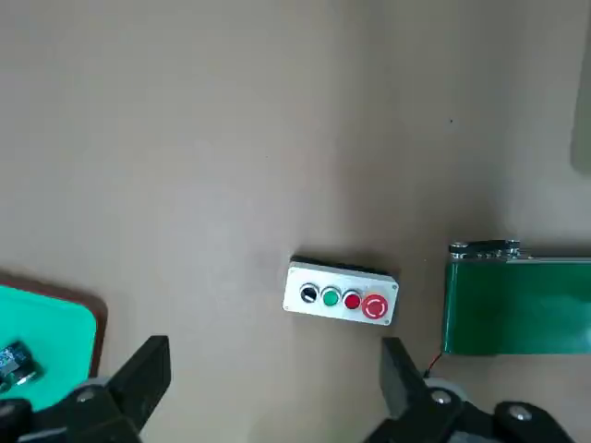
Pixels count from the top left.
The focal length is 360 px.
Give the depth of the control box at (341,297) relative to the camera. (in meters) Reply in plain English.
Its depth is about 0.543 m.
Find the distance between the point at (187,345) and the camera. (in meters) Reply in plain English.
I'd say 0.637 m.
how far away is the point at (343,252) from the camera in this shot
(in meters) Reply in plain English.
I'd say 0.606 m.
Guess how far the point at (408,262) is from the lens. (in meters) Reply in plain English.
0.608 m, roughly.
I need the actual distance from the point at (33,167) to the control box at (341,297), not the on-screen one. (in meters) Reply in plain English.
0.542 m
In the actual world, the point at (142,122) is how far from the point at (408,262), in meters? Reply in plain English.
Just about 0.494 m.
